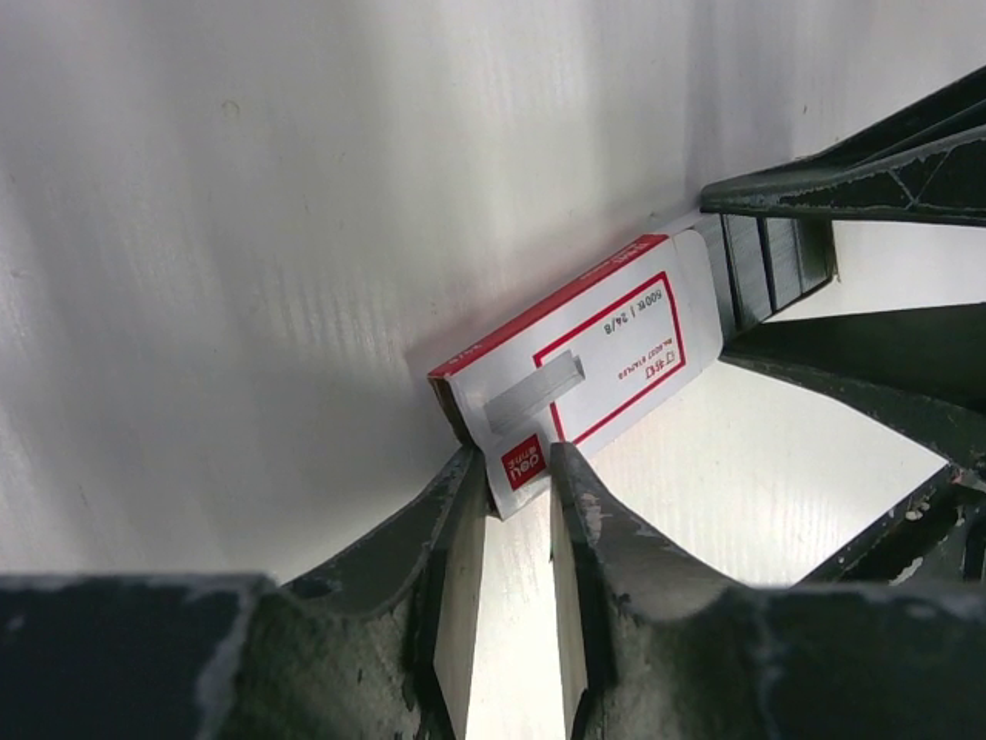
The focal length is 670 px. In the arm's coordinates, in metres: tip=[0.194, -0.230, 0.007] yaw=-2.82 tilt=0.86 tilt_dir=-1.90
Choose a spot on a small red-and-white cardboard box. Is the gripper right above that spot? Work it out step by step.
Small red-and-white cardboard box: at (595, 355)
Going straight down, the gripper lands at: (513, 455)
Offset right in the picture ≈ 0.018 m
Offset up in the picture ≈ 0.022 m
Picture right, in the arm's axes = (cos(yaw), sin(yaw)) = (cos(-2.82), sin(-2.82)) = (-0.949, -0.316)
Picture up, in the arm's axes = (-sin(yaw), cos(yaw)) = (0.316, -0.949)
Move = offset right × picture right + offset up × picture up = 0.018 × (-0.949, -0.316) + 0.022 × (0.316, -0.949) = (-0.010, -0.027) m
Goal = tip + move = (0.194, -0.230) + (-0.010, -0.027) = (0.184, -0.257) m
Length of the move = √((-0.010)² + (-0.027)²) = 0.029 m
Lined up (within 0.02 m)? 0.029 ≥ 0.02, so no
